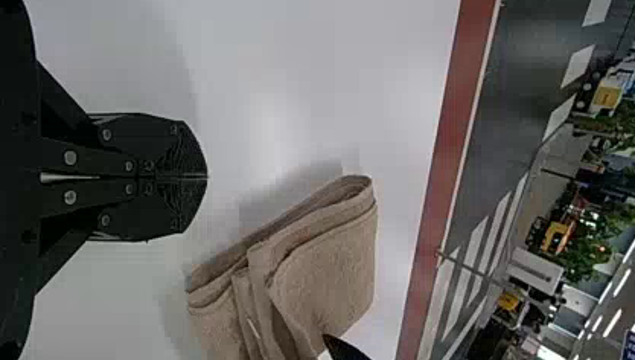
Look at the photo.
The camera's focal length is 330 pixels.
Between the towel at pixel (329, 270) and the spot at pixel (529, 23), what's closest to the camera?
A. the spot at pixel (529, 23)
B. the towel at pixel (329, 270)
B. the towel at pixel (329, 270)
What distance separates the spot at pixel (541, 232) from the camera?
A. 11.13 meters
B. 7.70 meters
B. 7.70 meters
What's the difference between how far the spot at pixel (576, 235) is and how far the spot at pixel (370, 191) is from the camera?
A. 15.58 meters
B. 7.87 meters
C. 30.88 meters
B. 7.87 meters
